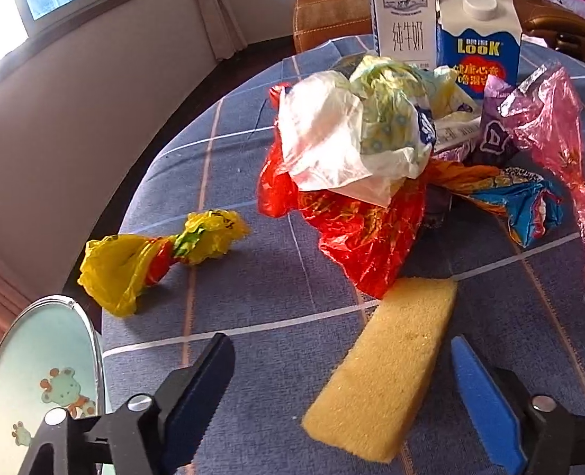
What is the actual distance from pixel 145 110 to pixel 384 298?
5.742ft

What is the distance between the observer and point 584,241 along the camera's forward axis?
0.345ft

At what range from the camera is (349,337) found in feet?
0.463

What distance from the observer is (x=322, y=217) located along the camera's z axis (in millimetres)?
142

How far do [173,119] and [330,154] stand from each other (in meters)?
1.877

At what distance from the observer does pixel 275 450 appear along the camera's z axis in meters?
0.112

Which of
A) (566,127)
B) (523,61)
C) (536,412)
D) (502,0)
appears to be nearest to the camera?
(536,412)

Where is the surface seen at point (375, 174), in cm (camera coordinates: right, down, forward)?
(2.7, -2.1, 10.4)

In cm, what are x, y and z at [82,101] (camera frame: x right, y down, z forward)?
(-92.3, -58.2, 110.3)

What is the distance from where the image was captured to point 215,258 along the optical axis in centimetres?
18.9

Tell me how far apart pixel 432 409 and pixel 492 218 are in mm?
111

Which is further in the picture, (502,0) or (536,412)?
(502,0)

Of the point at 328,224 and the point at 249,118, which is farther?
the point at 249,118

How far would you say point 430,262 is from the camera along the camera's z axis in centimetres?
15.5

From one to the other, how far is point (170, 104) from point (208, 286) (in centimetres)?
185.0

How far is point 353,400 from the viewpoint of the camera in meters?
0.092

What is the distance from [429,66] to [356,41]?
15.6 centimetres

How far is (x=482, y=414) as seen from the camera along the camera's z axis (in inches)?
2.74

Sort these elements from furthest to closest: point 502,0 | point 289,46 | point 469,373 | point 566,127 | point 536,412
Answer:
1. point 289,46
2. point 502,0
3. point 566,127
4. point 469,373
5. point 536,412

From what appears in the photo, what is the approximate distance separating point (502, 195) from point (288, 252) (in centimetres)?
11.8

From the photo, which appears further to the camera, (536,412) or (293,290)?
(293,290)

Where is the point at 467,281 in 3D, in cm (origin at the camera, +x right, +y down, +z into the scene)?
(8.5, 2.1, 14.2)

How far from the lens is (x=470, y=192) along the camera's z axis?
0.141 meters
